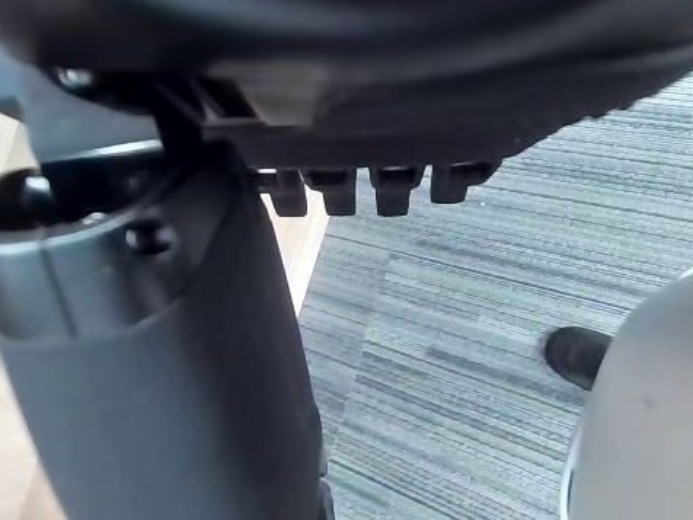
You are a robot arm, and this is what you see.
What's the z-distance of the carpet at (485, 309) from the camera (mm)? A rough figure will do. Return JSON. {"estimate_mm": 587}
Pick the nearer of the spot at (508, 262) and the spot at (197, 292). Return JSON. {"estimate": "spot at (197, 292)"}
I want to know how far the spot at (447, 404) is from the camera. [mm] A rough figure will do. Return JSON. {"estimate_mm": 584}
